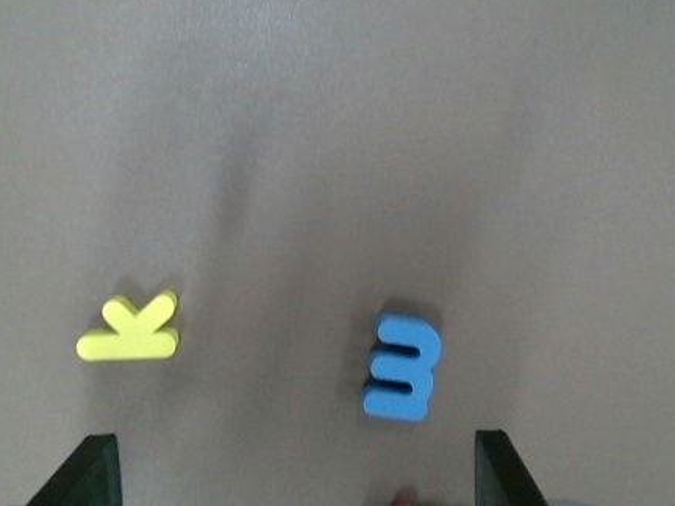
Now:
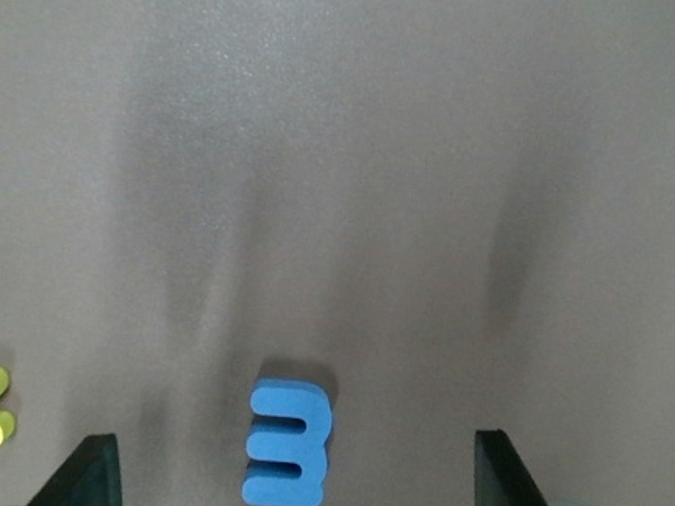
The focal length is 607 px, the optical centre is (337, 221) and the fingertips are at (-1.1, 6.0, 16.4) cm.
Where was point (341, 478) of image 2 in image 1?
[439, 398]
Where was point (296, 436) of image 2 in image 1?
[411, 361]
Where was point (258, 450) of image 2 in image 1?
[379, 370]
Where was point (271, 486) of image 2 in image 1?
[387, 400]
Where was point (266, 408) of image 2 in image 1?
[388, 337]
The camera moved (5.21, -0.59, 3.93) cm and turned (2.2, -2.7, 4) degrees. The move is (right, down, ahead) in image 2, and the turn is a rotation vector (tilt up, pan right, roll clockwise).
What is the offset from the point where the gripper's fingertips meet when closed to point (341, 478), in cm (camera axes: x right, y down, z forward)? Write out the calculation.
Same point in image 1: (439, 398)
Lens distortion: small
With the camera's turn undone = (439, 398) rotated by (-2.2, 2.7, -4) degrees = (483, 417)
Disparity in x = 483 - 341 = 142 px
Pixels from centre = 483 - 337 = 146 px
Depth = (focal length * move right - pixels from centre * move ahead) / disparity = (607 * 5.21 - 146 * 3.93) / 142 = (3162.47 - 573.78) / 142 = 2588.69 / 142 = 18.2 cm
Right of the camera = (x - centre x) * depth / focal length = (341 - 337) * 18.2 / 607 = 0.1 cm
Down from the camera = (y - centre y) * depth / focal length = (478 - 221) * 18.2 / 607 = 7.7 cm
From the fingertips = (right, down, depth) - fingertips = (0.1, 7.7, 18.2) - (-1.1, 6.0, 16.4) = (1.2, 1.7, 1.8) cm
Would closing now pinch that exact spot? no
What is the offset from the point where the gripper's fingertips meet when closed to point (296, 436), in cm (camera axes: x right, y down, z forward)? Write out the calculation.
Same point in image 1: (411, 361)
Lens distortion: small
With the camera's turn undone = (411, 361) rotated by (-2.2, 2.7, -4) degrees = (452, 380)
Disparity in x = 452 - 296 = 156 px
Pixels from centre = 452 - 337 = 115 px
Depth = (focal length * move right - pixels from centre * move ahead) / disparity = (607 * 5.21 - 115 * 3.93) / 156 = (3162.47 - 451.95) / 156 = 2710.52 / 156 = 17.4 cm
Right of the camera = (x - centre x) * depth / focal length = (296 - 337) * 17.4 / 607 = -1.2 cm
Down from the camera = (y - centre y) * depth / focal length = (436 - 221) * 17.4 / 607 = 6.2 cm
From the fingertips = (right, down, depth) - fingertips = (-1.2, 6.2, 17.4) - (-1.1, 6.0, 16.4) = (-0.1, 0.2, 1.0) cm
Would closing now pinch that exact spot? maybe
